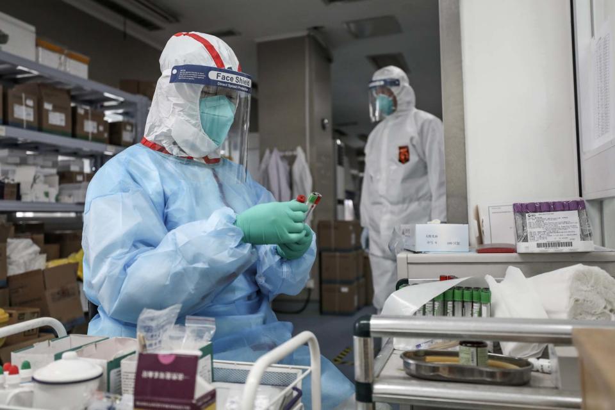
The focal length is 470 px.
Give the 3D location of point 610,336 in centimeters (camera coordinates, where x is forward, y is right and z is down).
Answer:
(63, 41, 18)

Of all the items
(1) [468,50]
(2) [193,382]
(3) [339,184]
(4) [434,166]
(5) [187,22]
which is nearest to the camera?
(2) [193,382]

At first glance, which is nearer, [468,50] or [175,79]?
[175,79]

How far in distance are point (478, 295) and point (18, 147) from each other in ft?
11.2

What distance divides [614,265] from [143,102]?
11.5 feet

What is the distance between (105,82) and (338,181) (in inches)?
195

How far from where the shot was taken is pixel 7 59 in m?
2.61

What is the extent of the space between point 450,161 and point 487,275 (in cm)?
83

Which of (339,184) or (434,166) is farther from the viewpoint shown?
(339,184)

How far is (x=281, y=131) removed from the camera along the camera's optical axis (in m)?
5.19

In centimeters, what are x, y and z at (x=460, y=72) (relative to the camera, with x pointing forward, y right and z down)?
(180, 59, -51)

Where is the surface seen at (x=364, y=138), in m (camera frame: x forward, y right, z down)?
(11.96, 1.46, -1.71)

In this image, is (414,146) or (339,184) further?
(339,184)

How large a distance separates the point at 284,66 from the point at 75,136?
266 centimetres

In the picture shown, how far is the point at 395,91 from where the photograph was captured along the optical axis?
331 cm

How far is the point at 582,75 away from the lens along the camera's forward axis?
1478 mm

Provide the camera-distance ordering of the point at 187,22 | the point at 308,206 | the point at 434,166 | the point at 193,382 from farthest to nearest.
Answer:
the point at 187,22
the point at 434,166
the point at 308,206
the point at 193,382

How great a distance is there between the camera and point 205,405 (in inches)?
25.1

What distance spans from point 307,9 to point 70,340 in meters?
4.31

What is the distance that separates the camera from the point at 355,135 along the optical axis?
38.2 feet

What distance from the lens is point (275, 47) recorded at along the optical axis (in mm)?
5312

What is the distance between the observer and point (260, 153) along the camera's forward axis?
523cm

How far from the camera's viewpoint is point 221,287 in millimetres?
1233
